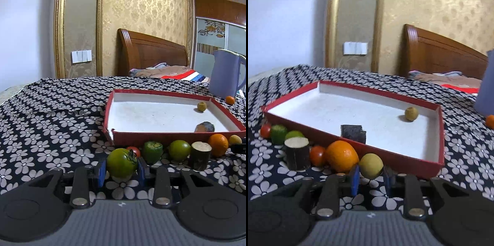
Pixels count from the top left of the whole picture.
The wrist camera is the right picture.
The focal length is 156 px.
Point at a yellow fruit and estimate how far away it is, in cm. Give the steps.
Location: (371, 166)
Endpoints: (362, 157), (379, 175)
Apparent span = √((379 − 362)² + (175 − 157)²) = 25 px
Actual span ≈ 2.3 cm
Distance = focal length × actual span / apparent span = 156 × 2.3 / 25 = 14.4 cm
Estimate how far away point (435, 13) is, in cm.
111.1
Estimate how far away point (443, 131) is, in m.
0.228
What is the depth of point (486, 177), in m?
0.191
